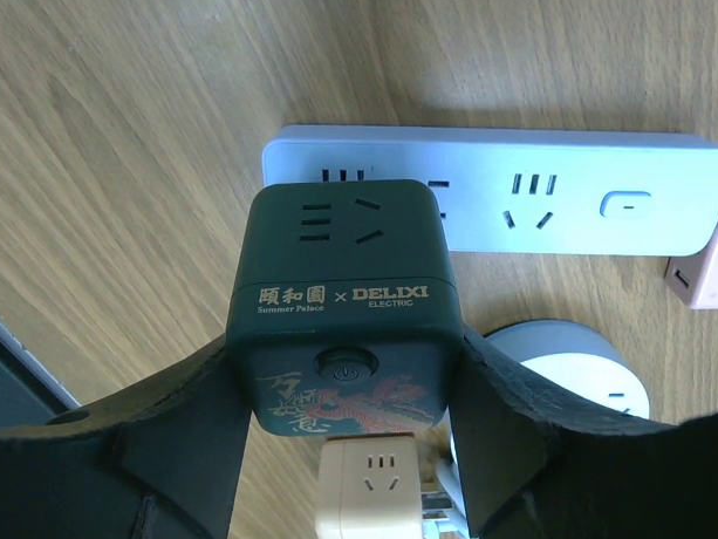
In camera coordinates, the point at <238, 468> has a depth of 125 millimetres.
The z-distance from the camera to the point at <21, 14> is 171 millimetres.
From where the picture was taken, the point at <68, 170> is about 202 millimetres away.
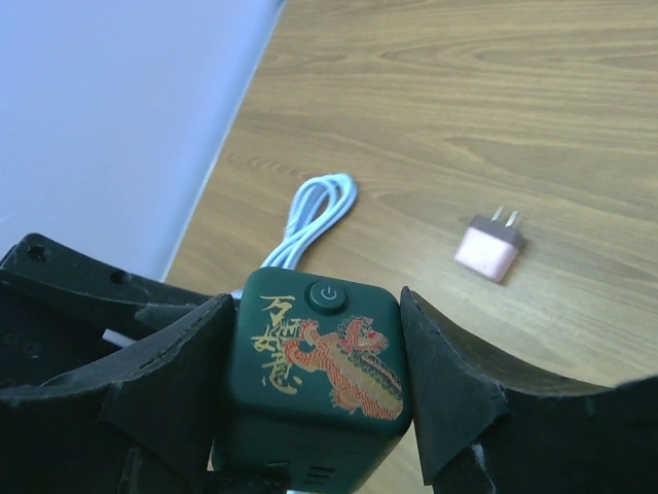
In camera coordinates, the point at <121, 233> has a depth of 621 millimetres.
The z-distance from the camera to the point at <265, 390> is 101 millimetres.
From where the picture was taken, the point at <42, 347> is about 162 millimetres away.
